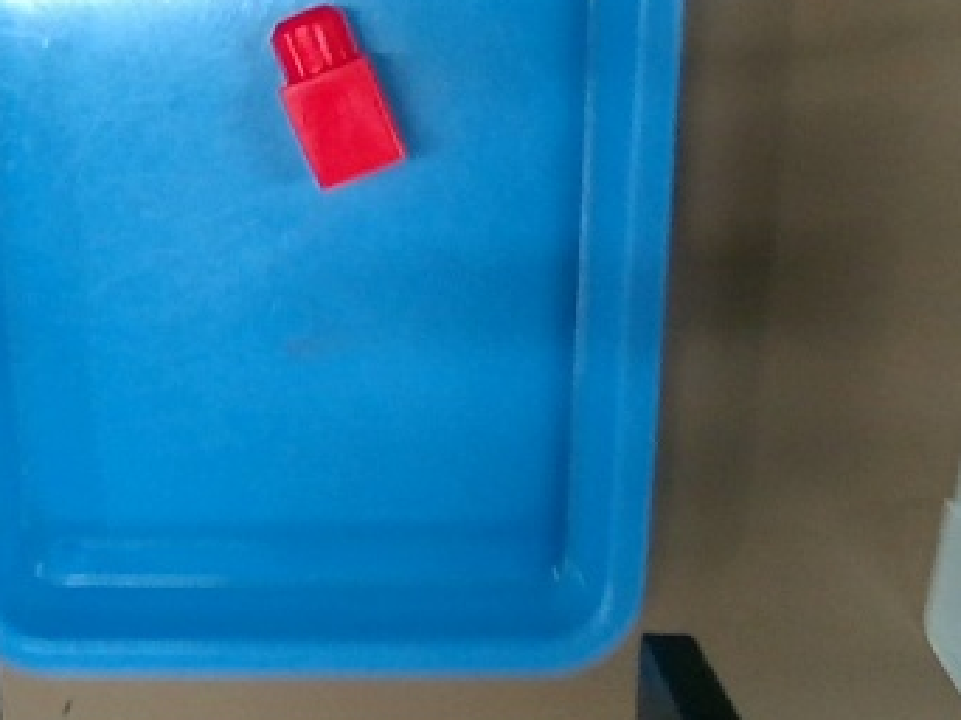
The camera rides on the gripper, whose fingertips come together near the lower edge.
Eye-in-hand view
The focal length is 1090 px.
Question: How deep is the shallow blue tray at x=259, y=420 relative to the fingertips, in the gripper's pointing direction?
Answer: 10.2 inches

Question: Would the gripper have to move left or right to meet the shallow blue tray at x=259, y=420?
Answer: left

